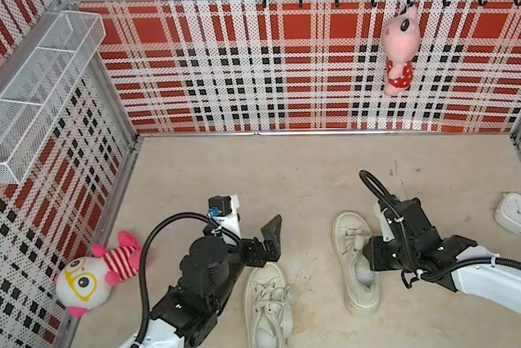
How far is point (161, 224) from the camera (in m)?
0.686
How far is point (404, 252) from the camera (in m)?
0.732
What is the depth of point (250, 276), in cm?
90.5
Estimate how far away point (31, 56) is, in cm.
78.6
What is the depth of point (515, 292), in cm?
52.9
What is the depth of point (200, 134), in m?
1.276
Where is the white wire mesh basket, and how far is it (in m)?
(2, 149), 0.696 m
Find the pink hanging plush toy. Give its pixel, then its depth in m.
(400, 38), 0.927 m
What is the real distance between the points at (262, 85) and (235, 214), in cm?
56.7
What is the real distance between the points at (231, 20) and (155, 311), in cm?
69.7
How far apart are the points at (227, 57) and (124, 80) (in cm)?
30.0
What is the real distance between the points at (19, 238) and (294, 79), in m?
0.740
